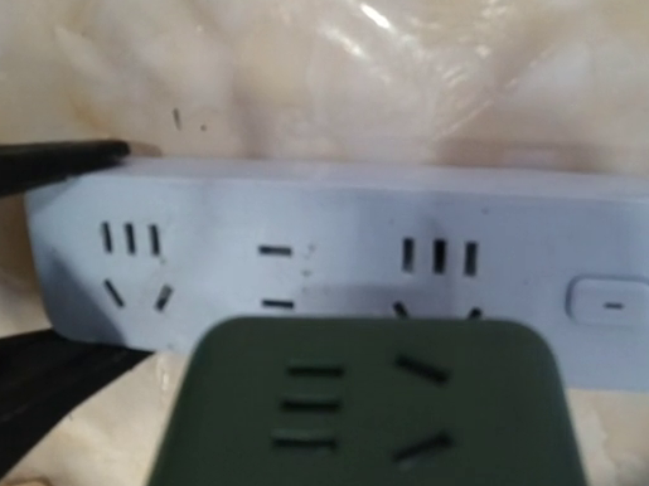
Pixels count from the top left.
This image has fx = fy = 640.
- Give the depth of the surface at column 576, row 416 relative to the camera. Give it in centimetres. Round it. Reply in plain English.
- The camera sees the surface at column 576, row 416 at a depth of 16 cm.
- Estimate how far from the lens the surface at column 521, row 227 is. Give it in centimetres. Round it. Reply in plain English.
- The estimated depth of the surface at column 521, row 227 from the camera is 12 cm.
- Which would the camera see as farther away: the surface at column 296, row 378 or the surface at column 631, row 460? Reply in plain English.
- Seen from the camera, of the surface at column 296, row 378 and the surface at column 631, row 460 the further one is the surface at column 631, row 460.
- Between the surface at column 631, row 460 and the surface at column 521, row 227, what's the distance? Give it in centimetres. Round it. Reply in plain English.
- The distance of the surface at column 631, row 460 from the surface at column 521, row 227 is about 9 cm.
